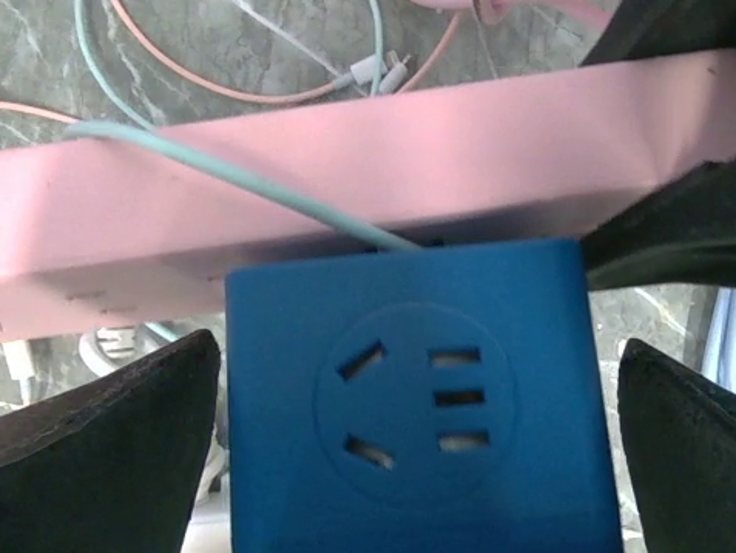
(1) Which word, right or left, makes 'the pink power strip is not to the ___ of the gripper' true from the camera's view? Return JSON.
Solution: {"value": "right"}
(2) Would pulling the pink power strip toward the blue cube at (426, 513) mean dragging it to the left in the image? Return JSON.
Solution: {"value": "no"}
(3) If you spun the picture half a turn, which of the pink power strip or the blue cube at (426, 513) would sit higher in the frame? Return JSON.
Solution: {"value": "the blue cube"}
